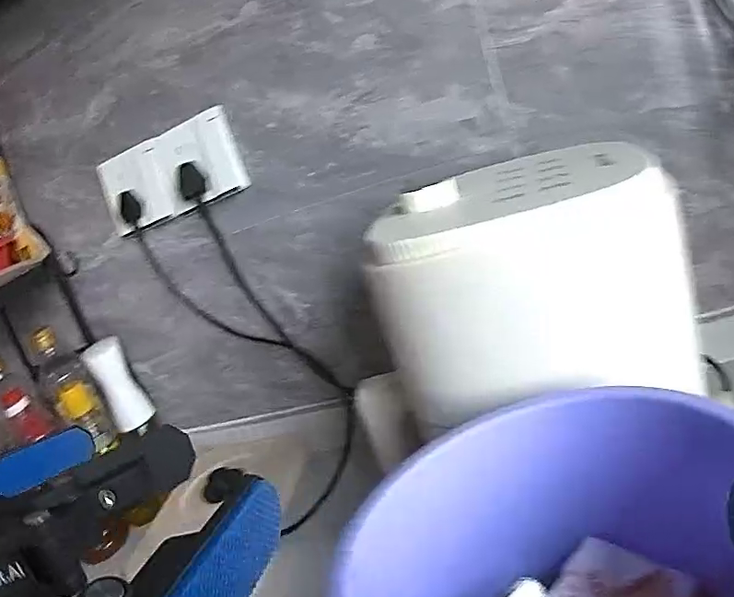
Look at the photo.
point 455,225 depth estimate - 30.2 centimetres.
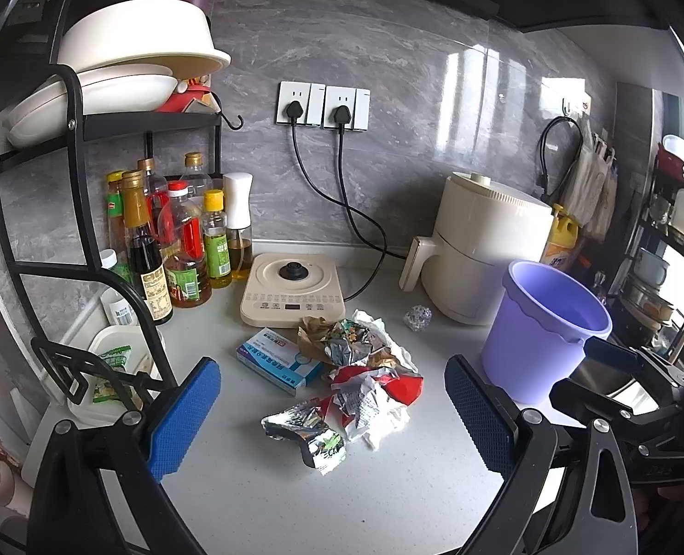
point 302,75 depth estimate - 43.6 centimetres.
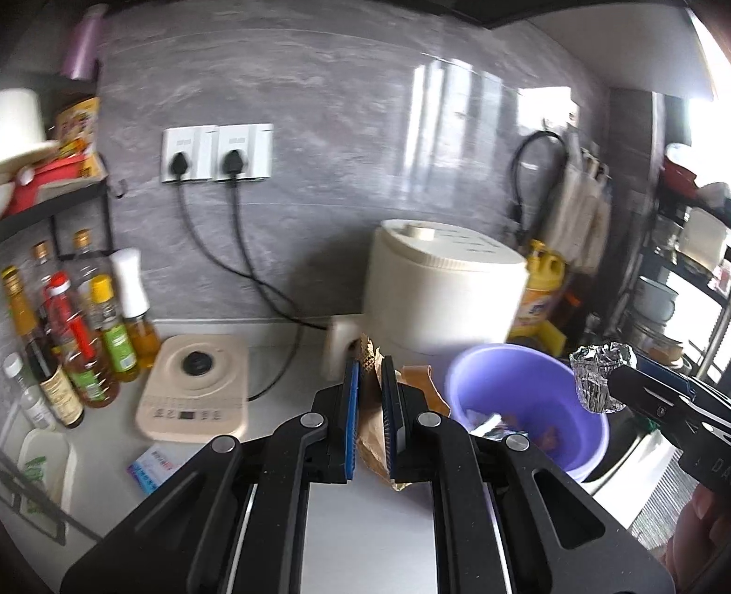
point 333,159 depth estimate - 41.3 centimetres.
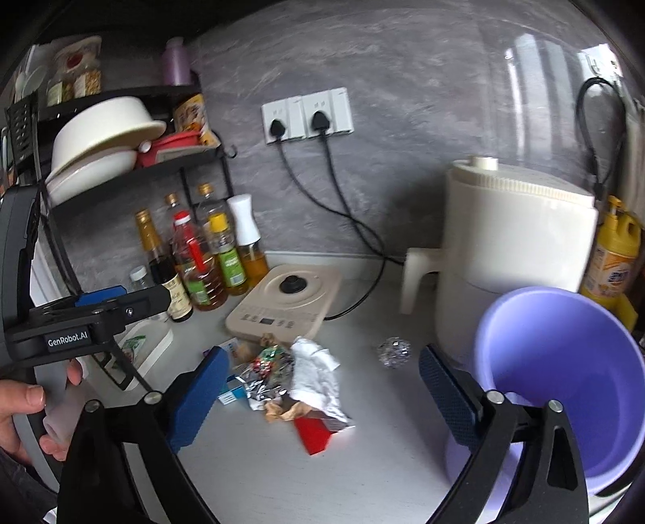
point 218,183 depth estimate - 52.7 centimetres.
